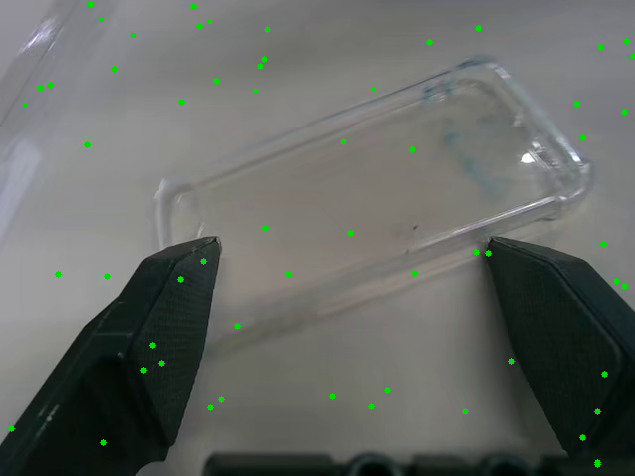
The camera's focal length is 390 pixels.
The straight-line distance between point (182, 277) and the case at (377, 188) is 0.06 m.
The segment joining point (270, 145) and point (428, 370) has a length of 0.08 m.
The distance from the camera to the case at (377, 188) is 0.11 m.
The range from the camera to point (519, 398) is 0.08 m.
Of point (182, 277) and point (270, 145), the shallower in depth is point (182, 277).
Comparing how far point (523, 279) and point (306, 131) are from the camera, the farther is point (306, 131).
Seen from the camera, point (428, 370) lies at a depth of 0.09 m.
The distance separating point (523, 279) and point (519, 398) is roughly 0.03 m.
